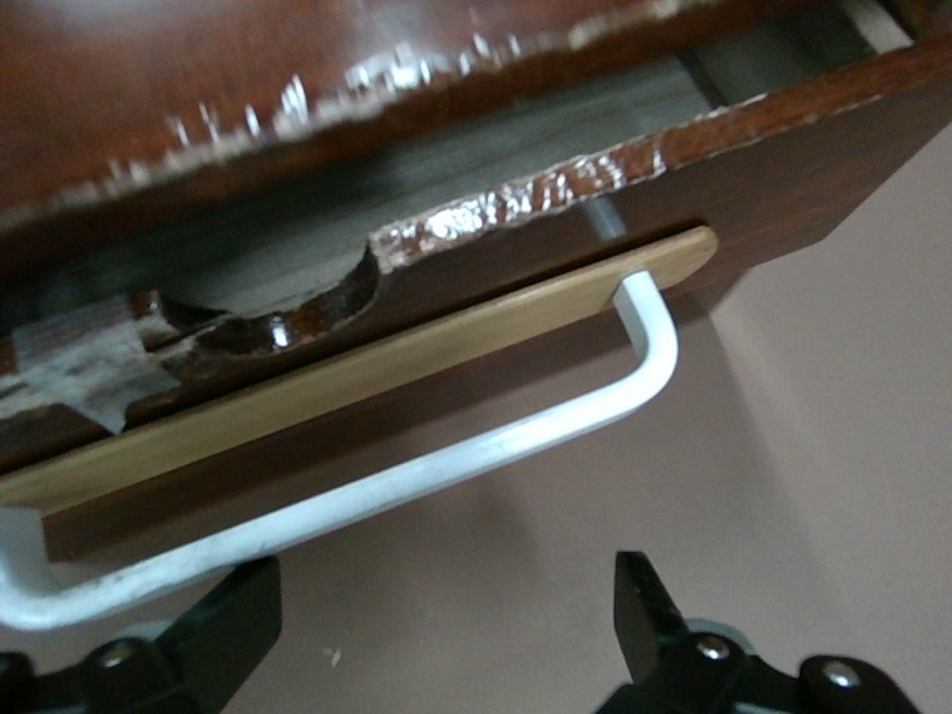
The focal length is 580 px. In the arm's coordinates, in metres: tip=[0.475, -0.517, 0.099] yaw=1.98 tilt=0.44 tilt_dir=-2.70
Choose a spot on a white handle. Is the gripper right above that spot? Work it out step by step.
White handle: pixel (34, 603)
Where the gripper would land: (464, 578)
Error right in the image ≈ -0.089 m
Error up in the image ≈ -0.003 m
Image right, in the arm's axes = (cos(yaw), sin(yaw)) = (cos(1.98), sin(1.98)) = (-0.398, 0.917)
Image up, in the arm's axes = (-sin(yaw), cos(yaw)) = (-0.917, -0.398)
Move = error right × image right + error up × image up = -0.089 × (-0.398, 0.917) + (-0.003) × (-0.917, -0.398) = (0.038, -0.080) m
New position = tip + move = (0.475, -0.517) + (0.038, -0.080) = (0.513, -0.597) m
Distance to move = √(0.038² + (-0.080)²) = 0.089 m
Lined up (within 0.02 m)? 0.089 ≥ 0.02, so no
